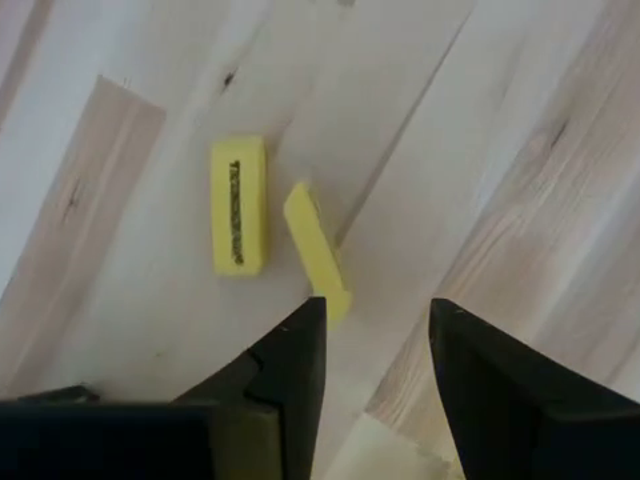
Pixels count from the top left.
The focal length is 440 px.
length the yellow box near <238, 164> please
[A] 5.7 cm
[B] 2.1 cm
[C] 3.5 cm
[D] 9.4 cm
[A] 5.7 cm
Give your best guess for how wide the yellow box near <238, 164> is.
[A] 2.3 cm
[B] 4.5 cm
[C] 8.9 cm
[A] 2.3 cm
